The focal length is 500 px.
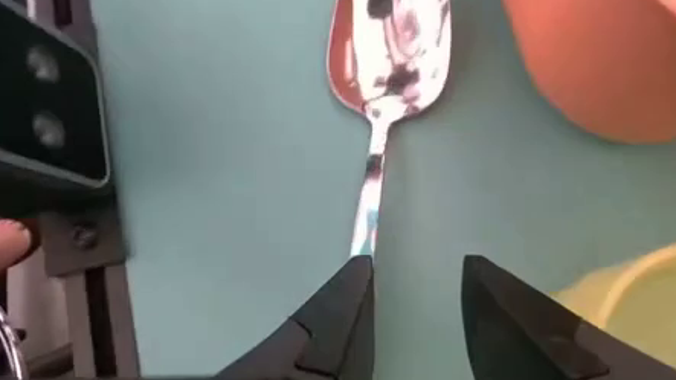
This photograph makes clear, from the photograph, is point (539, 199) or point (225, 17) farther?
point (225, 17)

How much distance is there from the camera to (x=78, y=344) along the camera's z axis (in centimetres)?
14.8

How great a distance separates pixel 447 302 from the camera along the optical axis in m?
0.136

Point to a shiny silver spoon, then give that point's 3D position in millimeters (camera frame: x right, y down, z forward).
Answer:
[389,17], at (15, -49, 142)

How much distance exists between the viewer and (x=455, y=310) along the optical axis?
136 millimetres

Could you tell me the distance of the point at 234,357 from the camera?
14.0 centimetres

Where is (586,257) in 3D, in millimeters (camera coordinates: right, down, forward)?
(70, 19, 134)

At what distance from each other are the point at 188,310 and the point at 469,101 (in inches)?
4.06

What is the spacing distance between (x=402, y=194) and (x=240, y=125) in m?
0.054

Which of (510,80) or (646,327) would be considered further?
(510,80)

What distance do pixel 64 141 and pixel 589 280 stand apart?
142 mm

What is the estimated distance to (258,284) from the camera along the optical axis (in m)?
0.144

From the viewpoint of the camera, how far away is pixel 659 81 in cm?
9.3

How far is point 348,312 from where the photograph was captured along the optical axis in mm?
76

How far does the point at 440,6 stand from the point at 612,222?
0.258 ft

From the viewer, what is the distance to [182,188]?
0.501 ft

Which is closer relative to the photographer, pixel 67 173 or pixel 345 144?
pixel 67 173

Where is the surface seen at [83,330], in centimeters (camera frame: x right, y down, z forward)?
(-7.4, 4.1, 14.9)
